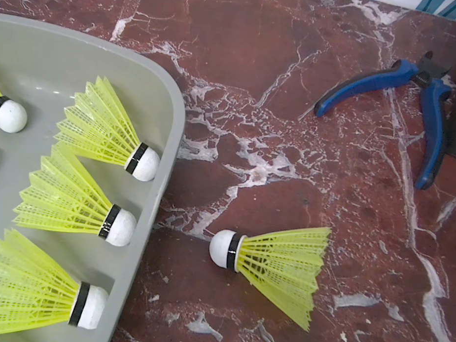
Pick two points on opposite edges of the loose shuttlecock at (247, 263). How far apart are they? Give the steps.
Physical size ~ 7.1 cm
Opposite edges: (210, 255), (316, 279)
Size in the image = sqrt((316 - 210)**2 + (279 - 255)**2) = 109 px
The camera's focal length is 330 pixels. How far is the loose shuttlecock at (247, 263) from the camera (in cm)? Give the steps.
Depth = focal length * physical size / size in the image = 330 * 7.1 / 109 = 21.5 cm
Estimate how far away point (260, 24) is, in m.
0.375
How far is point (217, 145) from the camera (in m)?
0.301
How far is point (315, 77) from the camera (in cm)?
34.0
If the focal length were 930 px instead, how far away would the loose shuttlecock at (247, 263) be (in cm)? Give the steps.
Depth = focal length * physical size / size in the image = 930 * 7.1 / 109 = 60.6 cm
